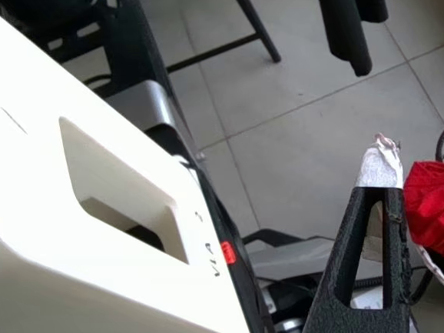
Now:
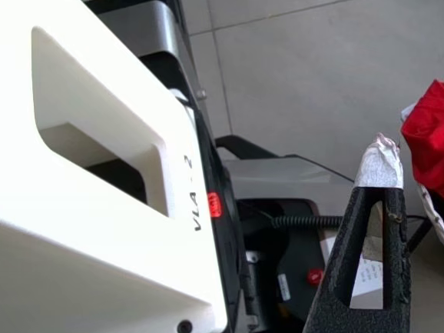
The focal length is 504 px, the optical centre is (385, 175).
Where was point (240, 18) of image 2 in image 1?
[247, 125]
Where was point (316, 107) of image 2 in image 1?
[322, 188]
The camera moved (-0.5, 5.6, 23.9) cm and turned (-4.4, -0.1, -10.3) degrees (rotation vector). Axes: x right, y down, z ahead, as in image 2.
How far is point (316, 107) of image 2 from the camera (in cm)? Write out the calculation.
Same point in image 1: (322, 188)
Lens distortion: small
With the camera's turn undone = (322, 188) rotated by (4.4, 0.1, 10.3) degrees = (325, 138)
Shift in y = 138 - 107 = 31 px
Pixels from centre = 138 - 175 = -37 px
Depth = (focal length * move down - pixels from centre * move ahead) / shift = (504 * 5.6 - (-37) * 23.9) / 31 = (2822.4 - (-884.3)) / 31 = 3706.7 / 31 = 119.6 cm
